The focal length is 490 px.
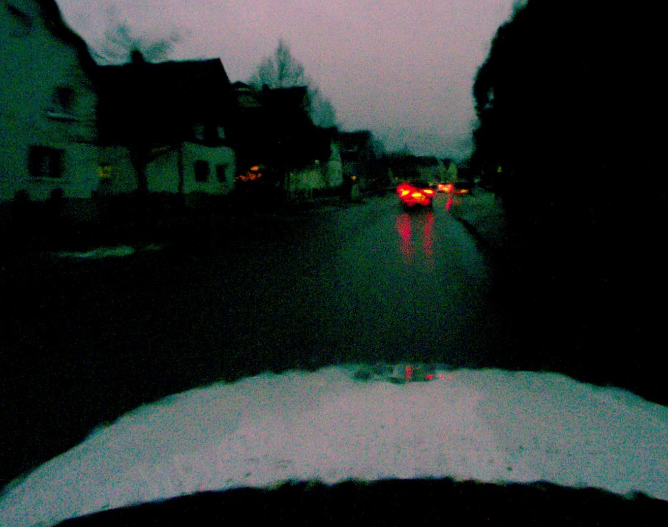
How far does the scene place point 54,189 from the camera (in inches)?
814

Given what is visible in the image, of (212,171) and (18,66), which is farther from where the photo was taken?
(212,171)

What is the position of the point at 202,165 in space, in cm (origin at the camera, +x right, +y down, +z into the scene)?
(-900, -673, 3478)

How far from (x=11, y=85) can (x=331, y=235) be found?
1407 cm

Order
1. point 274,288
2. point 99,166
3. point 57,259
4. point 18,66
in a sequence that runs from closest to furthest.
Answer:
point 274,288 → point 57,259 → point 18,66 → point 99,166

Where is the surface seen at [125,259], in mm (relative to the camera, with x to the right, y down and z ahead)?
(-4347, -133, 11155)

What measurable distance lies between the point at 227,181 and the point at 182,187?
254 inches

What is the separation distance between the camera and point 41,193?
21059mm

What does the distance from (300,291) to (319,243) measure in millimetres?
5041

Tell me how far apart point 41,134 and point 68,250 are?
417 inches

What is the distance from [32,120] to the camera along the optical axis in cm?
2026

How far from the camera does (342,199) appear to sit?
44360 mm

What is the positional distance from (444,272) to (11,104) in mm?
18877

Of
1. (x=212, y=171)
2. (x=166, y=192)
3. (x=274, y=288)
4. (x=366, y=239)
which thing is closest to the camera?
(x=274, y=288)

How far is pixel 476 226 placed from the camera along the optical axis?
1486 cm

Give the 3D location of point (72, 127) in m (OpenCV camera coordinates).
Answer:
(-11.36, -5.95, 22.39)

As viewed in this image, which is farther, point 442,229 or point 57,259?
point 442,229

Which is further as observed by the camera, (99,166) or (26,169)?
(99,166)

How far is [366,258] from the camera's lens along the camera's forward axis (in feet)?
32.7

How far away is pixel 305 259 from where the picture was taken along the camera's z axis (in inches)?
393

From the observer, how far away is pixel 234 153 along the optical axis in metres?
38.7

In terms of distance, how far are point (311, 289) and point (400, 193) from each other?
1975 cm

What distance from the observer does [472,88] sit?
57.9 feet
